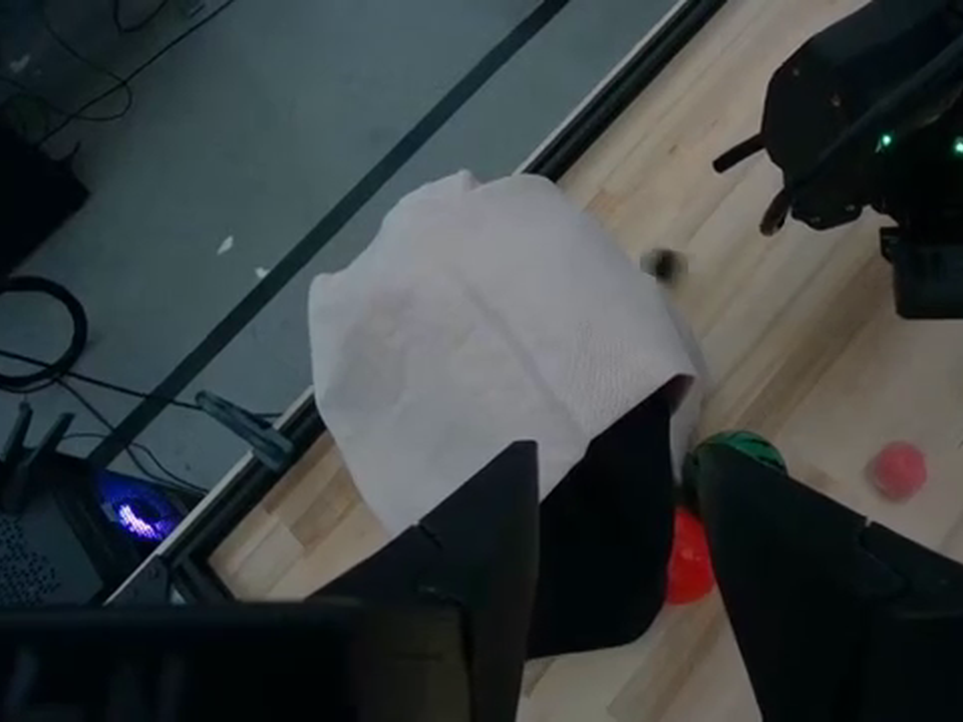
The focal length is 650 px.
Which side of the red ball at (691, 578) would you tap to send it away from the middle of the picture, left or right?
Left.
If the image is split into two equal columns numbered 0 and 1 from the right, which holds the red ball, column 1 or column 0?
Column 0.
